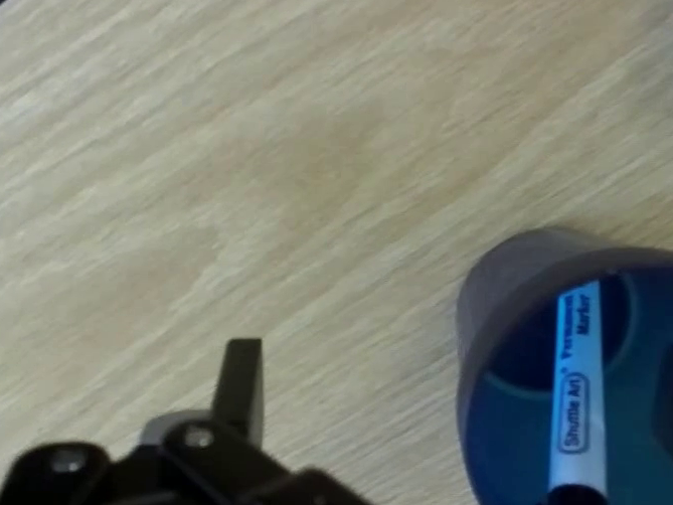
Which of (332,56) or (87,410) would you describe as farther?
(87,410)

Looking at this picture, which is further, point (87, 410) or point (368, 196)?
point (87, 410)

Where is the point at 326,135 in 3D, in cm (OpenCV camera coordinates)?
(-0.3, -3.6, 23.1)

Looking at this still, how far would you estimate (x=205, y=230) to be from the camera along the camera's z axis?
0.240m

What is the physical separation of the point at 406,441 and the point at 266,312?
67 millimetres

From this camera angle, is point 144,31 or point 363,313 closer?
point 144,31

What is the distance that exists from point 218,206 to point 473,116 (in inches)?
3.34

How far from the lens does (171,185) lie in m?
0.236

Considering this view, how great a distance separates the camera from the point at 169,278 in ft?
0.800

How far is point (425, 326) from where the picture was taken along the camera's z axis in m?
0.246

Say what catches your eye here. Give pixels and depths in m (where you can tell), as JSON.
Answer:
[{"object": "blue cup", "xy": [637, 387]}, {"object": "marker", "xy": [579, 397], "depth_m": 0.182}]

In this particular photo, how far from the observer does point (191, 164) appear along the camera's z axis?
0.234 meters

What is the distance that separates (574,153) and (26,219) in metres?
0.176

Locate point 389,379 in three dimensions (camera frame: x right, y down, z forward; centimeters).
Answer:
(1.8, 4.4, 25.1)

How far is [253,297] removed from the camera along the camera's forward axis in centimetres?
24.5

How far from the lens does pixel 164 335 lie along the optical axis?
0.249 metres

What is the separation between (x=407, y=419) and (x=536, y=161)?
97mm

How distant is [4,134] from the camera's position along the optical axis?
9.18 inches
